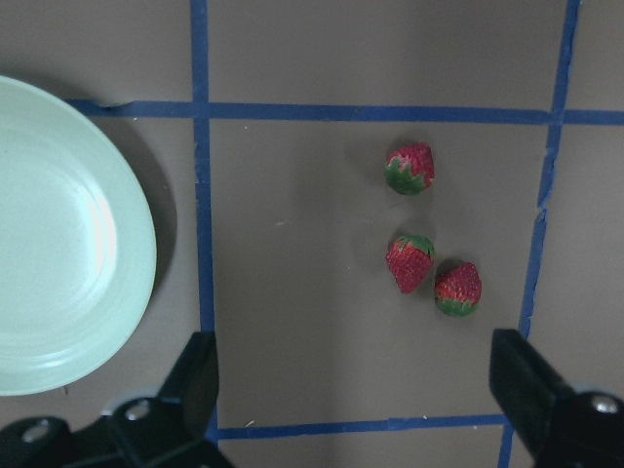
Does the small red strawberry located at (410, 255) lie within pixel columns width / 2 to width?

yes

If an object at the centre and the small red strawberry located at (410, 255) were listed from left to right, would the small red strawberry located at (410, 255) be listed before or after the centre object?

after

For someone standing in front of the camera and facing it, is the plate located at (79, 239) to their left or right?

right

